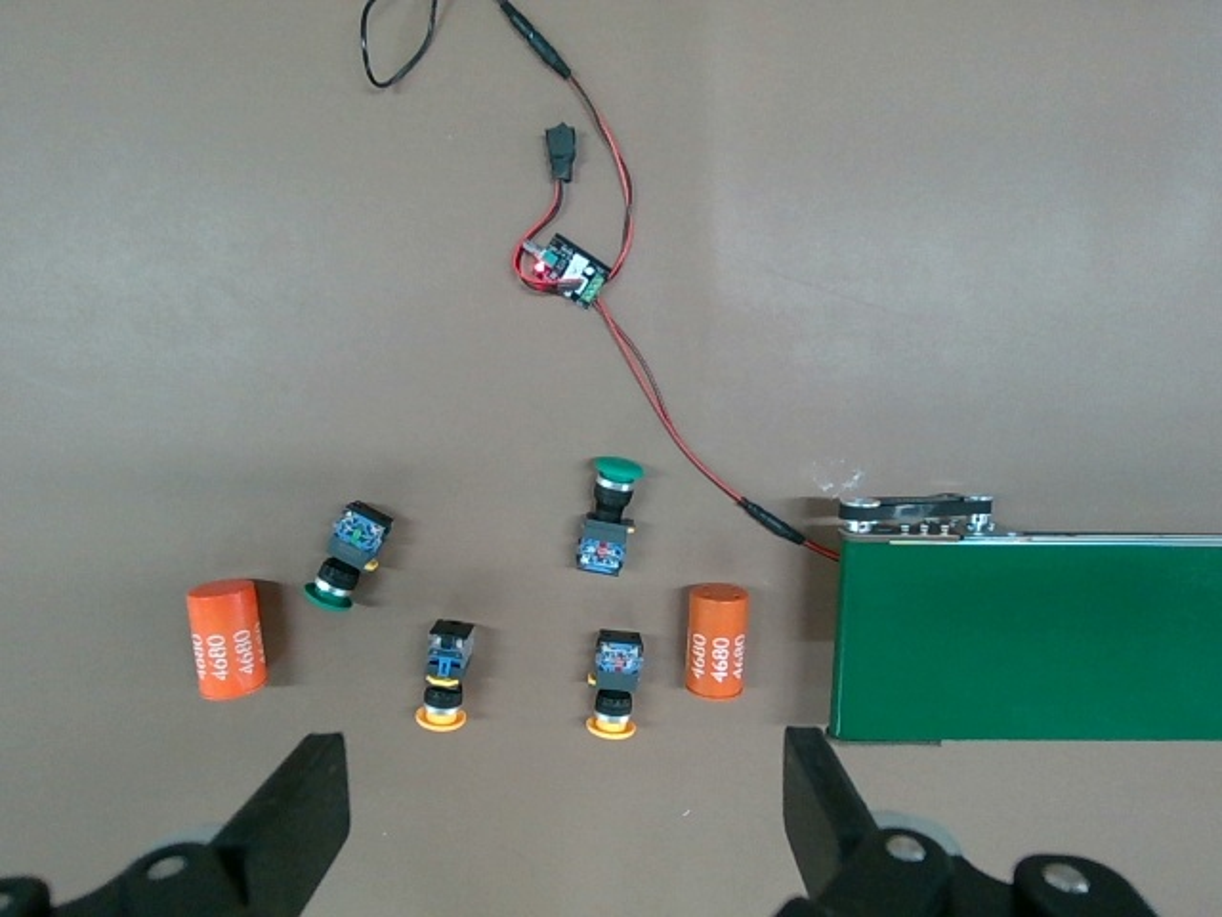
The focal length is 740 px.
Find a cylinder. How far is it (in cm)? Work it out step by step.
Location: (226, 637)
Edges: (219, 580), (235, 698)
Size in pixels = √((235 − 219)² + (698 − 580)²) = 119 px
True size ≈ 8.9 cm
Depth = focal length × true size / size in pixels = 740 × 8.9 / 119 = 55.3 cm
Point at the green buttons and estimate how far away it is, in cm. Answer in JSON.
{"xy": [346, 556], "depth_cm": 55.2}
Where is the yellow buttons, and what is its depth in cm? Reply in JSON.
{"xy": [445, 675], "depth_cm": 55.9}
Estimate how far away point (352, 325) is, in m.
0.556
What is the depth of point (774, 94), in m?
0.538
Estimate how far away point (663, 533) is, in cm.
58.6
